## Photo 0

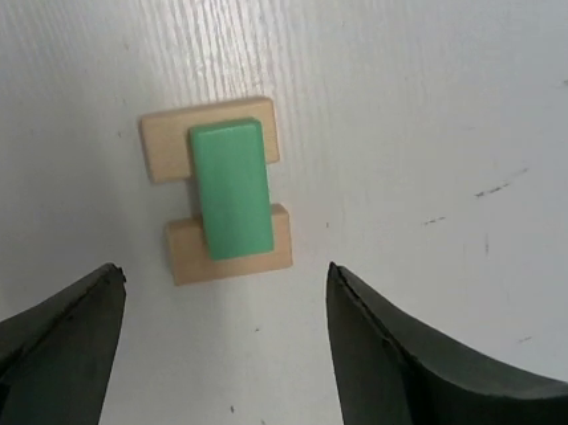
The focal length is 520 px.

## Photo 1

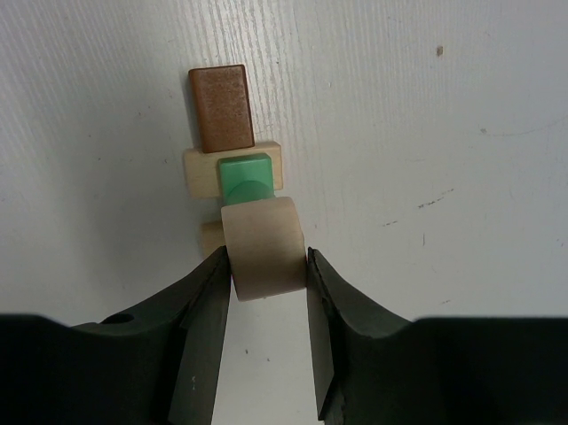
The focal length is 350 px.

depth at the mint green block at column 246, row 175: 20.4 centimetres
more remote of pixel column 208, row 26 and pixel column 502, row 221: pixel column 502, row 221
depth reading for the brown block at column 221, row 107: 18.7 centimetres
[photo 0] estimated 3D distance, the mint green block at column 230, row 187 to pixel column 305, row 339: 11.1 centimetres
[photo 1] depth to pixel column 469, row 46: 24.0 centimetres
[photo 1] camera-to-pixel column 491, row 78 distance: 25.3 centimetres
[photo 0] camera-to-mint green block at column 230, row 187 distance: 22.6 centimetres
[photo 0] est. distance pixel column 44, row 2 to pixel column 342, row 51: 13.6 centimetres
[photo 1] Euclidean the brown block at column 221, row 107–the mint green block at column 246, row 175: 4.1 centimetres
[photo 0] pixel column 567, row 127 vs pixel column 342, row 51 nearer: pixel column 342, row 51
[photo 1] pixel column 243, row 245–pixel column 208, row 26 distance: 13.8 centimetres
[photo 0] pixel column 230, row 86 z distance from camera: 24.3 centimetres
